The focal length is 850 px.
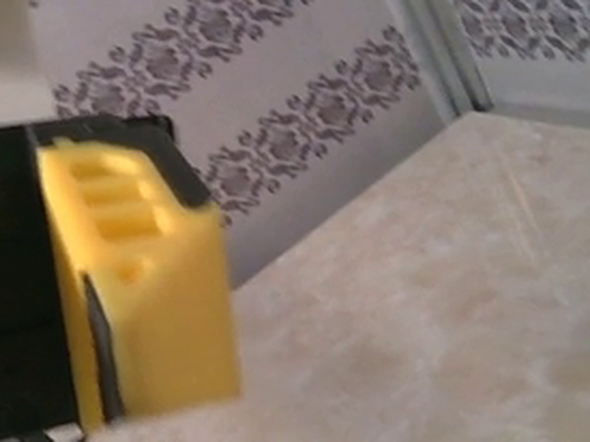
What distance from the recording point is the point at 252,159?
825 mm

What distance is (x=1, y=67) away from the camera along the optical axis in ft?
0.585

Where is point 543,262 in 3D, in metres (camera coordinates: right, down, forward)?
(0.168, 0.030, 0.601)

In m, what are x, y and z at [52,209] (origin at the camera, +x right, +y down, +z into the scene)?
(-0.041, -0.002, 0.141)

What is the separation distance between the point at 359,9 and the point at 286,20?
76 millimetres

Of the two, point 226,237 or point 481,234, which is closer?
point 481,234

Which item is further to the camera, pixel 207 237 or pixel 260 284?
pixel 260 284

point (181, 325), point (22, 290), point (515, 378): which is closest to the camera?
point (181, 325)

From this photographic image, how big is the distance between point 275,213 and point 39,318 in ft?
2.186

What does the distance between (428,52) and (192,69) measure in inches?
9.54

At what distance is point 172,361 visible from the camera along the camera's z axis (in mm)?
120

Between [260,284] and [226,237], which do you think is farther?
[226,237]

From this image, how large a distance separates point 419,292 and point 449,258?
0.039 meters

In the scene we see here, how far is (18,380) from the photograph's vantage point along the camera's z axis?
0.176 metres

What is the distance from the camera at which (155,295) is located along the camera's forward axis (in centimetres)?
11.8

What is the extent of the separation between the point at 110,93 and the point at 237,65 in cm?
12.3

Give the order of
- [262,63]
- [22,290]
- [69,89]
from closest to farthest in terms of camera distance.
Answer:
1. [22,290]
2. [69,89]
3. [262,63]

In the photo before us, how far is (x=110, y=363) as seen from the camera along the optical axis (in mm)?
111

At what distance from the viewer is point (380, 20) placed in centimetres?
85.2

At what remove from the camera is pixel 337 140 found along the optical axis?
86.1 cm

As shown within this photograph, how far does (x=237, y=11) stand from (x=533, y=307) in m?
0.391

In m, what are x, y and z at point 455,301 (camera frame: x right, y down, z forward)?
(0.112, 0.058, 0.613)

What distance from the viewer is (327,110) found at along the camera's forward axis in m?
0.848
